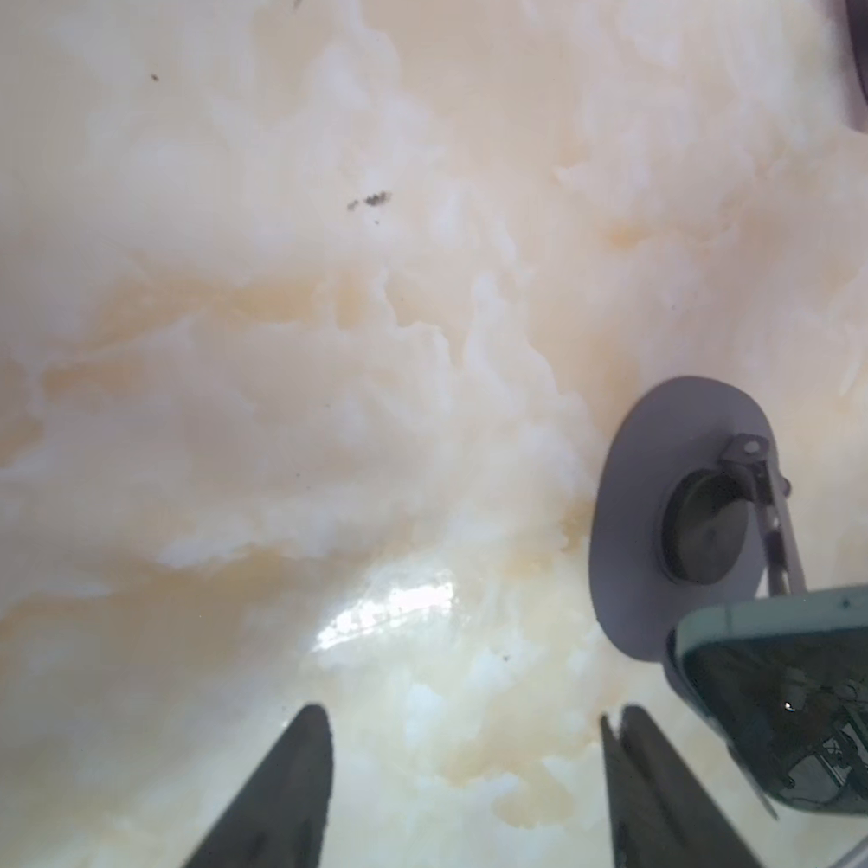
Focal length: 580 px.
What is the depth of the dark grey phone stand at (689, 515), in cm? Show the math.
Actual size ≈ 5.4 cm
Edges: (592, 530), (785, 501)
Size in pixels = √((785 - 592)² + (530 - 501)²) = 195 px
Distance = focal length · actual size / size in pixels = 580 · 5.4 / 195 = 16.1 cm
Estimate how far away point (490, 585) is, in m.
0.14
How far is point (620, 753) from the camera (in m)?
0.09
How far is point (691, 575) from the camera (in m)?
0.18
